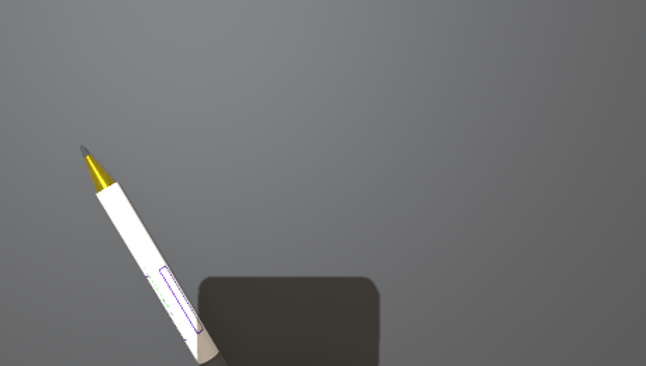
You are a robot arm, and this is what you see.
**How far does the spot at <601, 121> sit from the pen seen at <156, 272> (cm)?**
About 20.5 centimeters

**What depth does the camera see the spot at <449, 58> at (cm)?**
About 32.1 centimeters

**How far into the scene is the pen seen at <156, 272>, counting from the camera (cm)?**
About 30.2 centimeters

